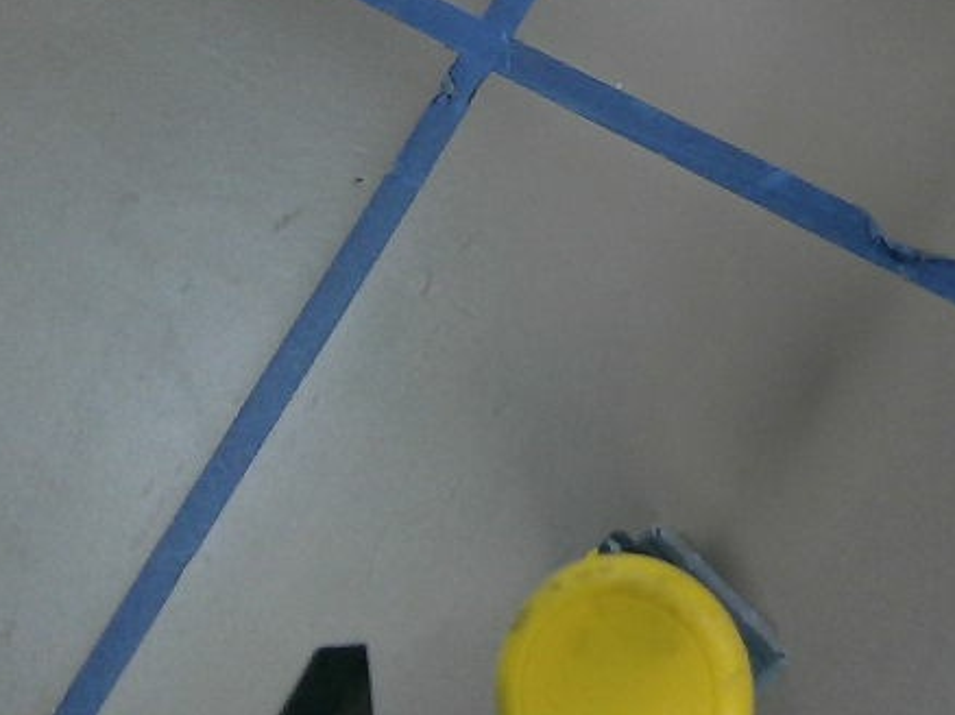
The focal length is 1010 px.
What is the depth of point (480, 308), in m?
0.246
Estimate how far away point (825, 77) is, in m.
0.239
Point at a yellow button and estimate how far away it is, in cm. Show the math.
Location: (624, 685)
Edges: (500, 687), (751, 687)
Size in pixels = 751 - 500 = 251 px
Real size: about 3.7 cm
Distance from the camera = focal length * real size / size in pixels = 1010 * 3.7 / 251 = 14.9 cm
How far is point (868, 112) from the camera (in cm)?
23.5
